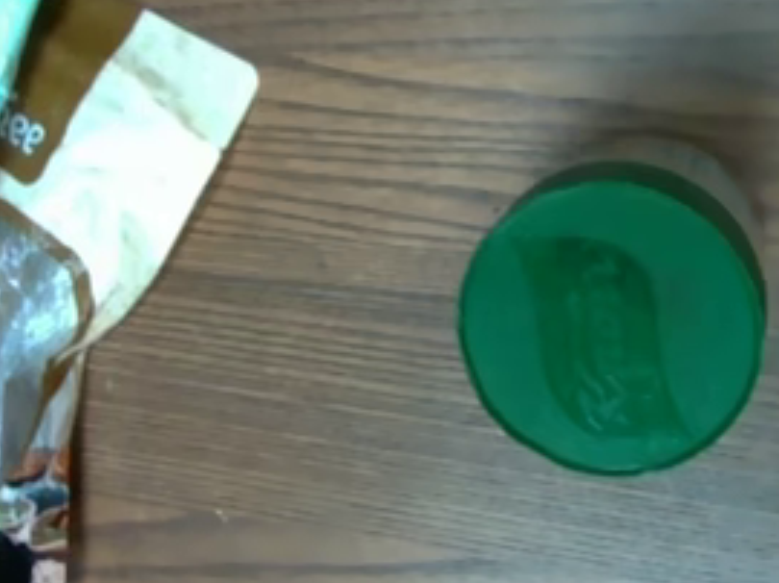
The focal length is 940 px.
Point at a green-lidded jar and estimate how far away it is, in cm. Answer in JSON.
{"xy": [613, 284], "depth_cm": 19.3}
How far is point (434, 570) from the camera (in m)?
0.316
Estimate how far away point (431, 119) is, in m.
0.283
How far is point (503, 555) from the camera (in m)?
0.309
